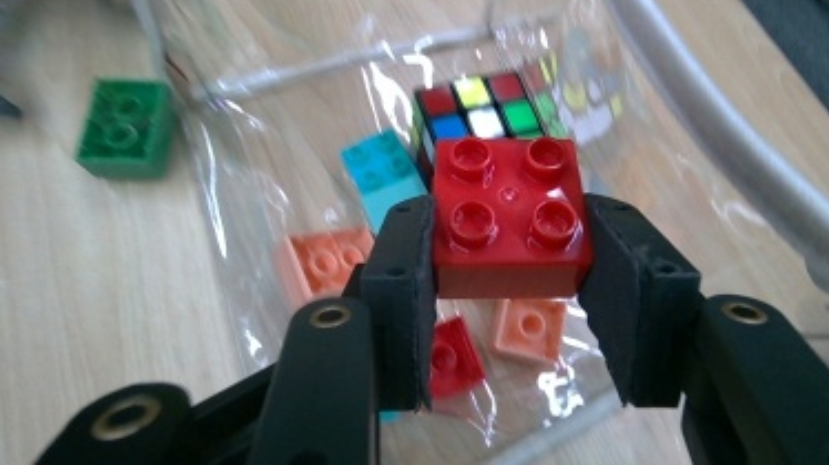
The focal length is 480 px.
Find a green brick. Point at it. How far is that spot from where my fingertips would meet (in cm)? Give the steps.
Where the fingertips would meet: pixel (507, 227), depth ≈ 11.2 cm
Green brick: pixel (123, 151), depth ≈ 23.3 cm
Forward = object depth - fingertip depth = 23.3 - 11.2 = 12.1 cm
Right of the fingertips ≈ -17.8 cm
Down from the fingertips ≈ -3.0 cm
Distance = sqrt(forward^2 + right^2 + down^2) = sqrt(12.1^2 + (-17.8)^2 + (-3.0)^2) = 21.7 cm
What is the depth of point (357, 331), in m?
0.065
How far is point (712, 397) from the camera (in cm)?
6.8
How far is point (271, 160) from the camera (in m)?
0.266
